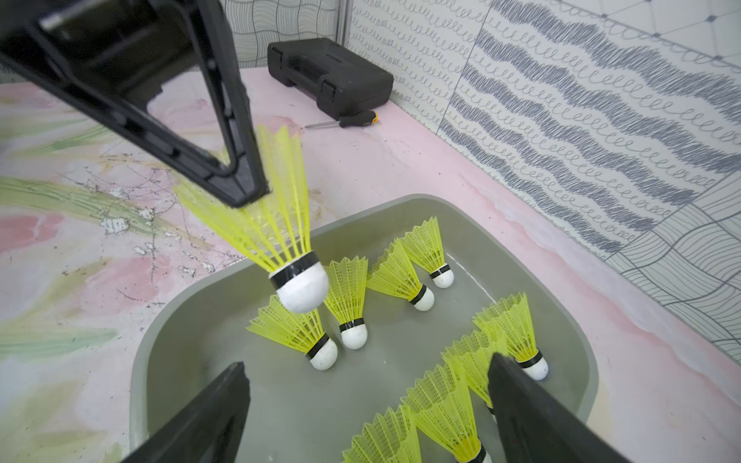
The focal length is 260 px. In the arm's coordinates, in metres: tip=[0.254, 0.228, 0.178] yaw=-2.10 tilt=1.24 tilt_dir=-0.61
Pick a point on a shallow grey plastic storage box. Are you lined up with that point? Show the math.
Shallow grey plastic storage box: pixel (310, 407)
Going straight down, the gripper lands at: (319, 439)
Offset right in the image ≈ -0.012 m
Offset up in the image ≈ 0.020 m
Image right, in the arm's axes = (cos(yaw), sin(yaw)) = (cos(-2.10), sin(-2.10)) = (-0.505, -0.863)
Image up, in the arm's axes = (-sin(yaw), cos(yaw)) = (0.863, -0.505)
Move = offset right × image right + offset up × image up = -0.012 × (-0.505, -0.863) + 0.020 × (0.863, -0.505) = (0.023, 0.000) m
Target = tip + move = (0.254, 0.228) + (0.023, 0.000) = (0.277, 0.228) m
Distance to move = √(0.023² + 0.000²) = 0.023 m
Lined up (within 0.02 m)? 0.023 ≥ 0.02, so no
